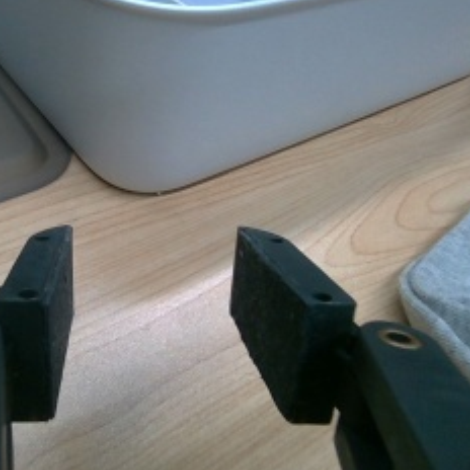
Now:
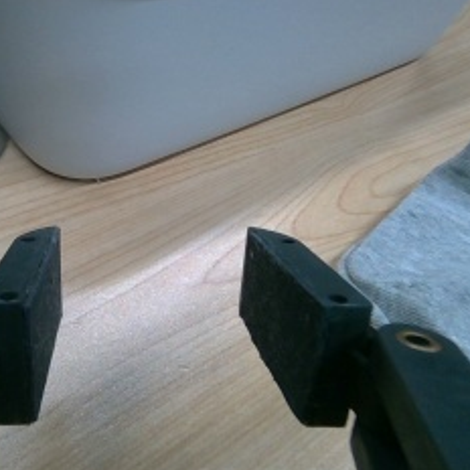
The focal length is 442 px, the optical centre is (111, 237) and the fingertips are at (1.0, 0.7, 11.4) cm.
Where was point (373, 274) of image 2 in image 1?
[437, 289]
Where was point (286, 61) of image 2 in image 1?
[342, 79]
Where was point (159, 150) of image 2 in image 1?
[216, 165]
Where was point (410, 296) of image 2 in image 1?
out of view
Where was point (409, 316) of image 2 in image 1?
out of view
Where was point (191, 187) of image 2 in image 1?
[248, 201]
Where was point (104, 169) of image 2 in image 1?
[163, 183]
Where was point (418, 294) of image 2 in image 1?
out of view
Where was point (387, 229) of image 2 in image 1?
[450, 245]
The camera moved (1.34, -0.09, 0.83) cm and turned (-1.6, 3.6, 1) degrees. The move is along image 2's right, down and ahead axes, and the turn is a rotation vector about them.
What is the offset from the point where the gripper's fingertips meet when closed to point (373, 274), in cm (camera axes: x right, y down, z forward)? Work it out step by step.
In image 1: (437, 289)
Lens distortion: small
With the camera's turn undone = (437, 289) rotated by (1.6, -3.6, -1) degrees = (396, 269)
Shift in x = 396 − 373 = 23 px
Pixels from centre = 396 − 111 = 285 px
Depth = (focal length × move right − pixels from centre × move ahead) ÷ shift = (442 × 1.34 − 285 × 0.83) ÷ 23 = (592.28 − 236.55) ÷ 23 = 355.73 ÷ 23 = 15.5 cm
Right of the camera = (x − centre x) × depth ÷ focal length = (373 − 111) × 15.5 ÷ 442 = 9.2 cm
Down from the camera = (y − centre y) × depth ÷ focal length = (274 − 237) × 15.5 ÷ 442 = 1.3 cm
Offset = (right, down, depth) − fingertips = (9.2, 1.3, 15.5) − (1.0, 0.7, 11.4) = (8.2, 0.6, 4.1) cm
Between the fingers? no
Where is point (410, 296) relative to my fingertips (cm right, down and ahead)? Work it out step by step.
In image 1: out of view, so can't triangulate
Depth by eye ≈ 14.2 cm
Right of the camera = (x − centre x) × depth ÷ focal length = (410 − 111) × 14.2 ÷ 442 = 9.6 cm
Down from the camera = (y − centre y) × depth ÷ focal length = (296 − 237) × 14.2 ÷ 442 = 1.9 cm
Offset = (right, down, depth) − fingertips = (9.6, 1.9, 14.2) − (1.0, 0.7, 11.4) = (8.6, 1.2, 2.8) cm
Between the fingers? no
